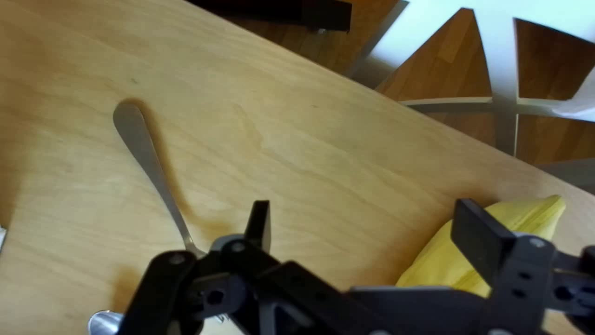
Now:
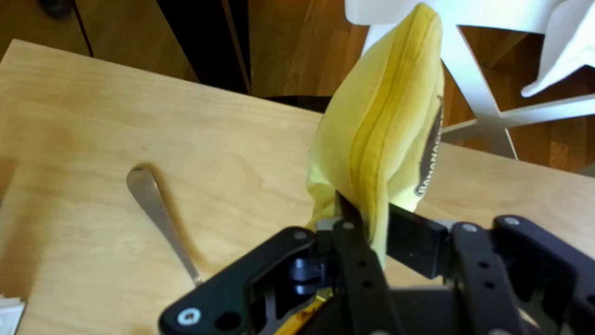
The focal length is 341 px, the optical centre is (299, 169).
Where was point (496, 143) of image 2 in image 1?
[501, 125]
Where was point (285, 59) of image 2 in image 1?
out of view
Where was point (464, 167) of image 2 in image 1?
[468, 158]
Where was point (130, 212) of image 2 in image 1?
[116, 151]
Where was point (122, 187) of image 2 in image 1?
[107, 122]
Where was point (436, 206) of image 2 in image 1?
[431, 193]
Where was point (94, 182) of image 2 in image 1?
[75, 111]
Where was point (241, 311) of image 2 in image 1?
on the gripper
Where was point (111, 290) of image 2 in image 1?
[96, 228]
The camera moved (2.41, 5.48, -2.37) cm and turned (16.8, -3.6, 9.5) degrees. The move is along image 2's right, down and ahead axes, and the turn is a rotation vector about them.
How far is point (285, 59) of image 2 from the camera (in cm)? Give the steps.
Match in image 1: out of view, so can't triangulate
Estimated depth ~ 114.0 cm
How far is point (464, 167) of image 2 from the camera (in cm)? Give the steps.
Match in image 1: (468, 158)
Lens distortion: small
Without the rotation = (468, 158) rotated by (-16.8, 3.6, -9.5) degrees = (504, 229)
Disparity in y = 229 - 167 = 62 px
Pixels from centre = 229 - 169 = 60 px
Depth = (focal length * move down - pixels from centre * move ahead) / disparity = (341 * 5.48 - 60 * (-2.37)) / 62 = (1868.68 - (-142.2)) / 62 = 2010.88 / 62 = 32.4 cm
